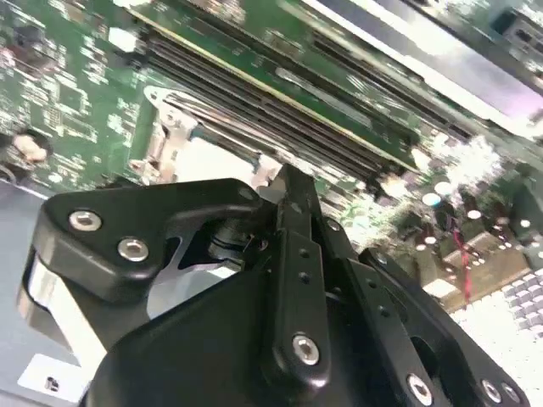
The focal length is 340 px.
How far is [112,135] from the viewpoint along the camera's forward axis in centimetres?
20.7

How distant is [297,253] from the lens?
89mm

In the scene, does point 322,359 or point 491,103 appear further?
point 491,103

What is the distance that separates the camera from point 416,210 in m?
0.204

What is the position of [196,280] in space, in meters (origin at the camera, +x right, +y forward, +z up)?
(-0.057, 0.261, -0.061)

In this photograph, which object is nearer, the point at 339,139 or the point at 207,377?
the point at 207,377

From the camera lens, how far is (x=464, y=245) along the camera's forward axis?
196 millimetres

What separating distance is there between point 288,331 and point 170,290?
201mm

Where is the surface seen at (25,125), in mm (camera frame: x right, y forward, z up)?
(-158, 214, 49)

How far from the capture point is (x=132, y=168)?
22.1 cm

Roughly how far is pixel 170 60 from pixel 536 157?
19.0 centimetres

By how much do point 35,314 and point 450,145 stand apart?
0.604 feet

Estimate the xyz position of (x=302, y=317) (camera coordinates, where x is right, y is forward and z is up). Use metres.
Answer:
(0.007, 0.069, -0.024)

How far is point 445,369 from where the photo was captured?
0.086 metres

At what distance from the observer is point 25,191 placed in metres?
0.243

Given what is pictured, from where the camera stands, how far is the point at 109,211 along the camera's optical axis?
0.077 m

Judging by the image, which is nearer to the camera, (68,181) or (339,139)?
(339,139)

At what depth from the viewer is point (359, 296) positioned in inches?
3.37

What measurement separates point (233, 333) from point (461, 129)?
0.470ft

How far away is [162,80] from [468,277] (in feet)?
0.691

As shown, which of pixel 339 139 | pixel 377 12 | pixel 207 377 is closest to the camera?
pixel 207 377

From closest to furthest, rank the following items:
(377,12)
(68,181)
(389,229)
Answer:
1. (377,12)
2. (389,229)
3. (68,181)

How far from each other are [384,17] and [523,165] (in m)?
0.142
